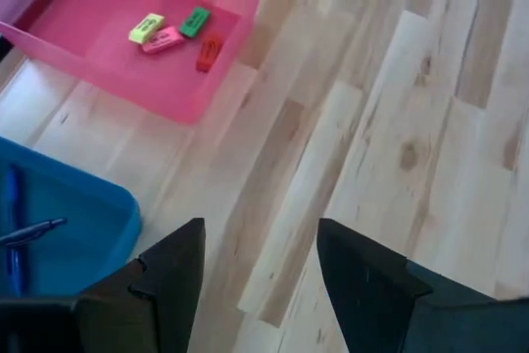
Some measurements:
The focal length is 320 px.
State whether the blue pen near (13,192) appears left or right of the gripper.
Left!
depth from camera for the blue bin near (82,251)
Estimated at 12.1 inches.
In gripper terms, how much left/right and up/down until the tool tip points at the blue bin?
I'd say 6.4 inches to the left and 4.5 inches down.
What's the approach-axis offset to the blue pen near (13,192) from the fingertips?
Around 7.7 inches to go.
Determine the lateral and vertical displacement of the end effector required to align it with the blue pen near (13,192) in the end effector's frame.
The sideways and vertical offset from the gripper's axis to the blue pen near (13,192) is 9.3 inches to the left and 2.5 inches down.
